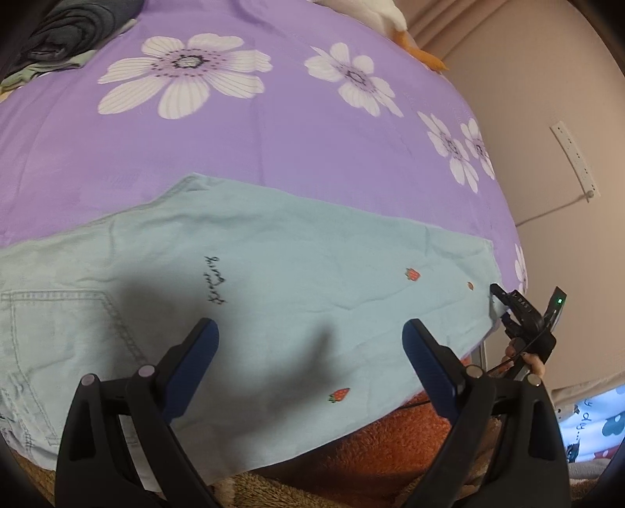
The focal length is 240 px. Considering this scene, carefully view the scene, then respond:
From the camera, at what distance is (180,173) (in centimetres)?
16.4

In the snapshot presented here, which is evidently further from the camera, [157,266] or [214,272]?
[214,272]

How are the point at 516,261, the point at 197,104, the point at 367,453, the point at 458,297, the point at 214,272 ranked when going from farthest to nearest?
1. the point at 516,261
2. the point at 458,297
3. the point at 367,453
4. the point at 197,104
5. the point at 214,272

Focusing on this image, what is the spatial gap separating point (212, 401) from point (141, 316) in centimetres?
6.9

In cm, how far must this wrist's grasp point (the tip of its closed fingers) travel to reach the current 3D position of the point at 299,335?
4.4

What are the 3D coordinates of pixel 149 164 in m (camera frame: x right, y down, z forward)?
(-0.135, -0.074, 0.152)

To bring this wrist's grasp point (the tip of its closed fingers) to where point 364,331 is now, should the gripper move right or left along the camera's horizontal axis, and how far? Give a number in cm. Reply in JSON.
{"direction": "right", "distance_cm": 4.3}

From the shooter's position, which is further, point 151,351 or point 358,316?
point 358,316

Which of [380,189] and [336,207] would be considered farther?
[380,189]

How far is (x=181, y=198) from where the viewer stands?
0.146 meters

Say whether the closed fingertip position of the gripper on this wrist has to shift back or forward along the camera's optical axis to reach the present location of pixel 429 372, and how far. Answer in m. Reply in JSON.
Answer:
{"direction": "back", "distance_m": 0.052}

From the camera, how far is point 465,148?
1.881ft

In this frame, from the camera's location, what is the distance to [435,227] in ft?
1.015

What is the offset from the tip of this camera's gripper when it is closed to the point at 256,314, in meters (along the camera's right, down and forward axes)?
(-0.039, 0.006, 0.026)

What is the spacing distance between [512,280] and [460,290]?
12.62 inches

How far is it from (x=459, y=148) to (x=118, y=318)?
2.510 ft

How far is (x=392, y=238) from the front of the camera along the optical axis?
250 mm

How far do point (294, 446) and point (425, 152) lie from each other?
476 mm

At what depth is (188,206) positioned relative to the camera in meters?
0.152

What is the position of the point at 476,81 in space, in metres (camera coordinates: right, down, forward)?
(0.992, -1.064, 0.909)

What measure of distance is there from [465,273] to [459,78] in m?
1.521

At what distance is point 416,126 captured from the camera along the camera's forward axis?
0.422 meters

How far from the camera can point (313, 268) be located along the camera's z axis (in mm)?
191

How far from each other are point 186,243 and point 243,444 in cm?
14.3

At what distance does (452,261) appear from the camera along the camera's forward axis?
0.304 meters

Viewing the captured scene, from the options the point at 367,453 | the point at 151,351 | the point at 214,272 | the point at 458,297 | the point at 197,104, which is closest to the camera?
the point at 151,351

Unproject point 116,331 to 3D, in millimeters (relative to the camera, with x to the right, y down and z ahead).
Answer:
(-114, 44, 98)
